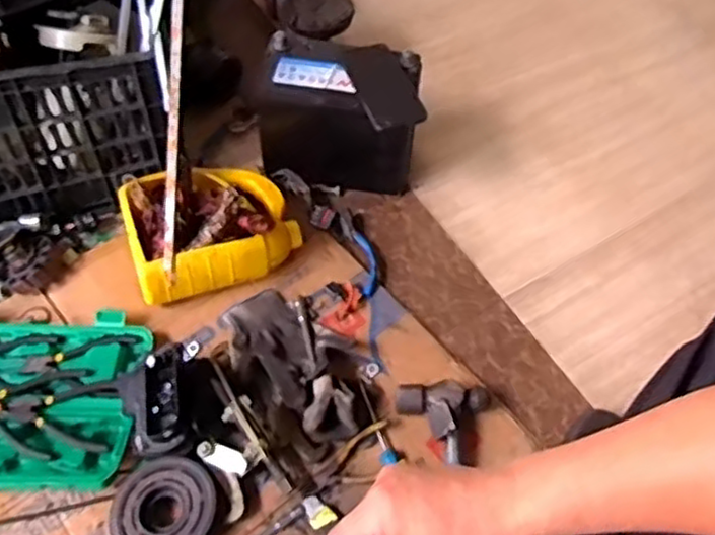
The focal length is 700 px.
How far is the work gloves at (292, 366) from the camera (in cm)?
88.9
